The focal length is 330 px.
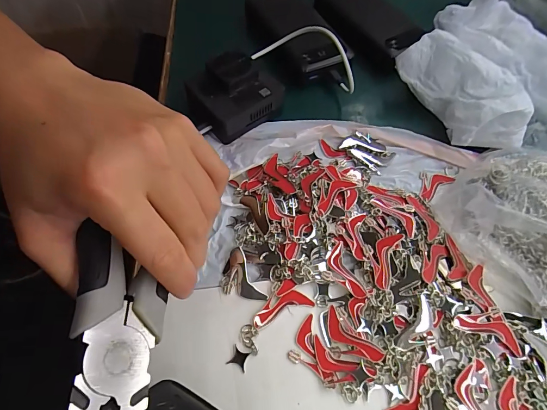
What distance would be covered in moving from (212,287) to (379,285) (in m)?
0.128

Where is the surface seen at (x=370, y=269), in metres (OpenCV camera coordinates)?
(0.076, 0.051, 0.256)

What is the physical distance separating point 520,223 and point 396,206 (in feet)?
0.287

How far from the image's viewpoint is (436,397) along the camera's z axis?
8.55 inches

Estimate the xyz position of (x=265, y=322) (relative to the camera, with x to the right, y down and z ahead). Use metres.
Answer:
(-0.006, 0.086, 0.239)

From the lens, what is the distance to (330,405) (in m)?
0.215

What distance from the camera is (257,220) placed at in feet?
0.912

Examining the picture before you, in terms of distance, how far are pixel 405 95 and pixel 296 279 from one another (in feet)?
0.890

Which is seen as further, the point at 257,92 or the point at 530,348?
the point at 257,92

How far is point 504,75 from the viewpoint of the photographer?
0.308 meters

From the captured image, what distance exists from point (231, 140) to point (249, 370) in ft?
0.671

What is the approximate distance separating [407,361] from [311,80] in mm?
288

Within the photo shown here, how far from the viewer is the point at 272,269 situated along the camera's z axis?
258 millimetres

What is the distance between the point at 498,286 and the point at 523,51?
243 mm

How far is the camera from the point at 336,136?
32.8cm

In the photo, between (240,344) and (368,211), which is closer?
(240,344)

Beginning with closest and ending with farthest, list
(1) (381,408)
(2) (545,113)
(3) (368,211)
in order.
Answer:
(1) (381,408) < (3) (368,211) < (2) (545,113)

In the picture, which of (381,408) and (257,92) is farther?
(257,92)

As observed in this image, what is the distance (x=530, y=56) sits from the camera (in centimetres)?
32.6

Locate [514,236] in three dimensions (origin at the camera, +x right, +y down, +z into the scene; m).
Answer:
(0.195, 0.026, 0.264)

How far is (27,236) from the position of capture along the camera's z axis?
14.0cm

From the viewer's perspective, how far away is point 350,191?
0.965 ft

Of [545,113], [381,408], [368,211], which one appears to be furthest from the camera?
[545,113]
